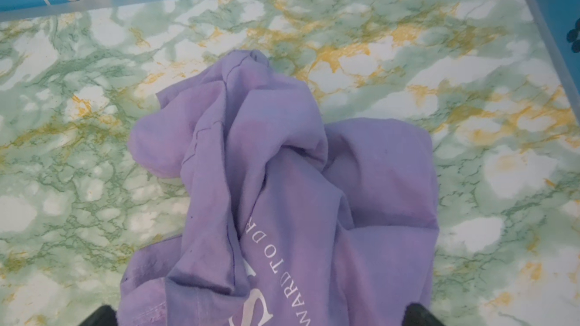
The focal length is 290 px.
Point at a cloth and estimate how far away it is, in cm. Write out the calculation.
Position in the image: (262, 307)
Opposite edges: (177, 236), (431, 264)
Size in pixels = √((431 - 177)² + (264 - 236)²) = 256 px
Real size ≈ 17.8 cm
Depth = focal length × real size / size in pixels = 290 × 17.8 / 256 = 20.2 cm
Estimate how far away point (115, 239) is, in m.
0.27
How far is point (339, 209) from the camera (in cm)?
21.8
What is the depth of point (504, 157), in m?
0.25
